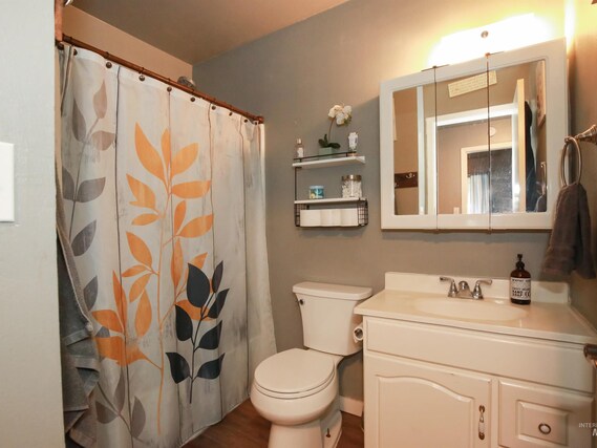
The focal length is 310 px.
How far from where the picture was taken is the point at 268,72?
2134 mm

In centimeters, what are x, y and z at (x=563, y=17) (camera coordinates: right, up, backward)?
(116, 90, -137)

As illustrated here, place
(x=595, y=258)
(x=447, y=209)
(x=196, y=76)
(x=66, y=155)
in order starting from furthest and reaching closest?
(x=196, y=76) > (x=447, y=209) > (x=66, y=155) > (x=595, y=258)

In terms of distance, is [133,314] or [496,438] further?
[133,314]

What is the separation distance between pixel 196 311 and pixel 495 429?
1420mm

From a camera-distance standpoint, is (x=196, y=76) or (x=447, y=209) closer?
(x=447, y=209)

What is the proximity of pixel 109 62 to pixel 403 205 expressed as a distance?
1549mm

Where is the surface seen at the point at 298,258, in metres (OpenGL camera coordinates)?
(0.00, -0.23, -2.05)

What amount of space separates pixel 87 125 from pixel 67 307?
74cm

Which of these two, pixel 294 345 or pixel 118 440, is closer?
pixel 118 440

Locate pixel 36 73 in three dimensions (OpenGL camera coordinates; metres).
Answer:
(-0.43, 0.25, -0.50)

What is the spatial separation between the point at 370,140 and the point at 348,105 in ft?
0.85

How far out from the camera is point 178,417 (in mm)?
1593

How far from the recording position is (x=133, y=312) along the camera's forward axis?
1.40 m

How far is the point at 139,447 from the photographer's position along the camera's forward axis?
4.65 ft

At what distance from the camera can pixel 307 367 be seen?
1518 mm

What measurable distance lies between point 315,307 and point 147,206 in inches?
41.1

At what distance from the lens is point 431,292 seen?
161cm

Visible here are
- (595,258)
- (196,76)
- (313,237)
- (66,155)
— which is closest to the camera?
(595,258)

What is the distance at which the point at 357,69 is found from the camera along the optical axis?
71.4 inches

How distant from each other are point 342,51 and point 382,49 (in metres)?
0.25

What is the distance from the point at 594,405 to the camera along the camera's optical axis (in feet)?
3.23

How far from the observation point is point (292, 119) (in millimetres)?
2054
